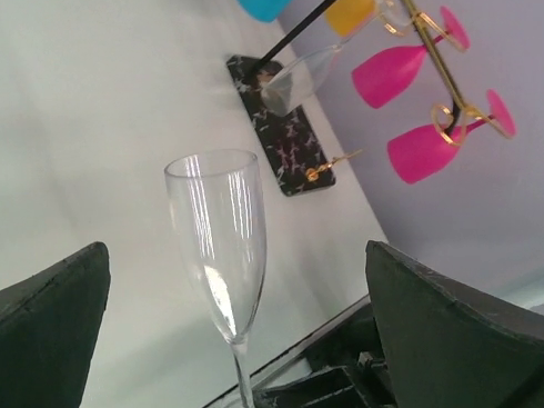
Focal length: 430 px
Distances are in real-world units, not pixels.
point <390, 367> to point <365, 317> dist:
531 millimetres
point <197, 61> depth:
688 millimetres
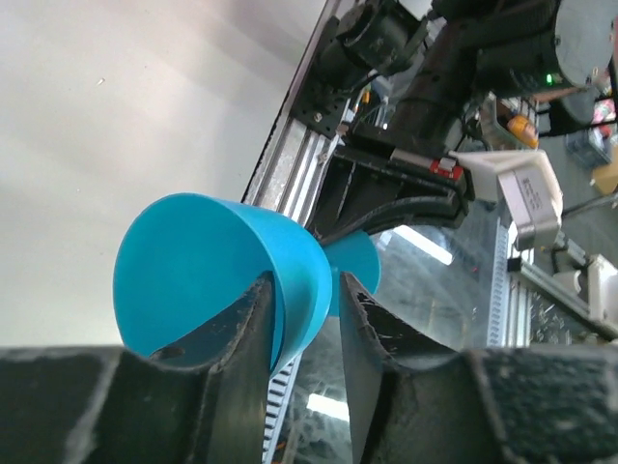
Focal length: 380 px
point <555, 252> to point <519, 217> dist:
719 millimetres
point <555, 252> depth:
806 millimetres
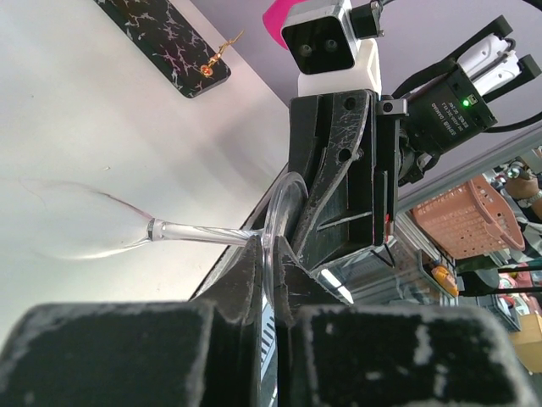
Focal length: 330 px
point <456, 42> to point <484, 179> dist:
485 millimetres
point <214, 55> depth:
621 millimetres
